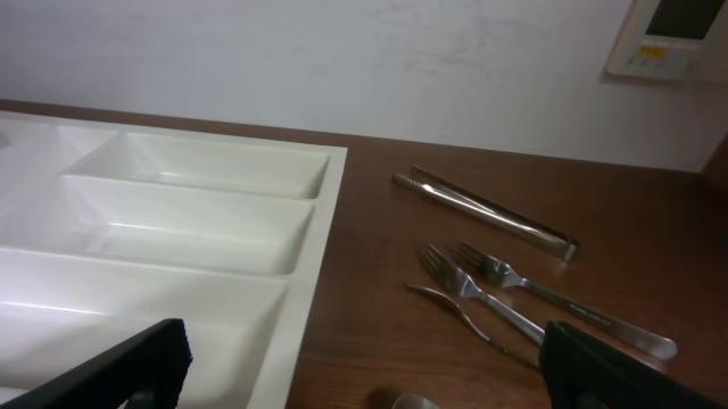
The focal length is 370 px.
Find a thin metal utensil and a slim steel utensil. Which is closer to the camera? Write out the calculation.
Thin metal utensil: pixel (446, 301), depth ≈ 31.5 cm
Slim steel utensil: pixel (423, 182), depth ≈ 48.2 cm
Depths: 31.5 < 48.2
Closer: thin metal utensil
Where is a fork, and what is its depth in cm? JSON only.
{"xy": [496, 272], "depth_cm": 34.1}
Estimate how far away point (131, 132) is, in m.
0.427
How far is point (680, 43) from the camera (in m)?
0.507
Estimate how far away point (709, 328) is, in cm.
31.9
